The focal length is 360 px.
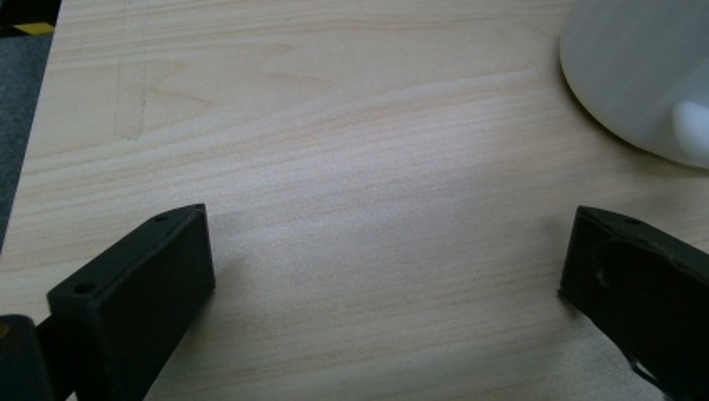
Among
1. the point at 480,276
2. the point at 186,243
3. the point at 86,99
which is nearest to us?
the point at 186,243

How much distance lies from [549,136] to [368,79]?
0.063m

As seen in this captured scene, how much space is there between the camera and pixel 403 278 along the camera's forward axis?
0.096m

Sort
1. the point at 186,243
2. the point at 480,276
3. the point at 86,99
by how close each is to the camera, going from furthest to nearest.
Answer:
the point at 86,99, the point at 480,276, the point at 186,243

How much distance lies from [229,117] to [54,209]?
0.057 metres

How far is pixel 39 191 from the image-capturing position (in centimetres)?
10.8

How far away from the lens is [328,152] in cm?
11.4

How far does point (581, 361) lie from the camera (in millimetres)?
87

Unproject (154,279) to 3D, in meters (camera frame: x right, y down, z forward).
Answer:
(-0.037, 0.015, 0.066)

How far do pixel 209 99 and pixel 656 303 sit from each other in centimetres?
13.0

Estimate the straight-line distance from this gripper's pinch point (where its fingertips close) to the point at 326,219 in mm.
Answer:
20

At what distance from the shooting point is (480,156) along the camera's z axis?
0.372ft

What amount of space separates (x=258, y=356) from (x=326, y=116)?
0.075 m

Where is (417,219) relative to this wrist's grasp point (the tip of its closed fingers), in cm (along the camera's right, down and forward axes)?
(0.8, -0.2, -1.0)

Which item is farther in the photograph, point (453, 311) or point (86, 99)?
point (86, 99)

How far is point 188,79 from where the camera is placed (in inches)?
5.06

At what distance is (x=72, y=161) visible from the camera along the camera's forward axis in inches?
4.45

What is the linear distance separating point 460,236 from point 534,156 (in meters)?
0.038

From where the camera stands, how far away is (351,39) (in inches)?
5.41

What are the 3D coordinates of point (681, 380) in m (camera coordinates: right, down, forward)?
(0.053, 0.029, 0.058)

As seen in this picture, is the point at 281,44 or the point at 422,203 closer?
the point at 422,203

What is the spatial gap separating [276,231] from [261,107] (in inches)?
1.81

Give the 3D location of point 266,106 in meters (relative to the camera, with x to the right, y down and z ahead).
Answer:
(-0.030, -0.032, 0.123)

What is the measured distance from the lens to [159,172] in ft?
0.365

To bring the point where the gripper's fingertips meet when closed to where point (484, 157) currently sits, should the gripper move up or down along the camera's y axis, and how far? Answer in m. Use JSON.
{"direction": "up", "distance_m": 0.021}

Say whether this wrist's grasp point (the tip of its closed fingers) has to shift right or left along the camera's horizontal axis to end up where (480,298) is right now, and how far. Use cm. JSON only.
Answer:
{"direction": "right", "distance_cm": 2.3}
